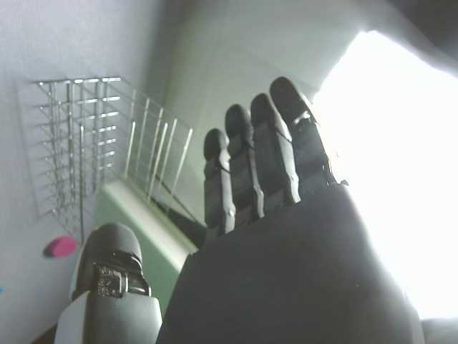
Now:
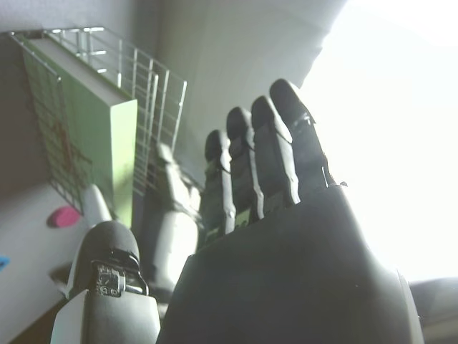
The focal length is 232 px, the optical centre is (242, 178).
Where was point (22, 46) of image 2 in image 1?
[50, 95]
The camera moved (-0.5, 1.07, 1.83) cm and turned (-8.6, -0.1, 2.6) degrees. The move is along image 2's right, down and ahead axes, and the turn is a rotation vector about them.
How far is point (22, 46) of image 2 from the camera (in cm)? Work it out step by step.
In image 1: (50, 95)
Lens distortion: too large to triangulate
Depth: about 22.6 cm
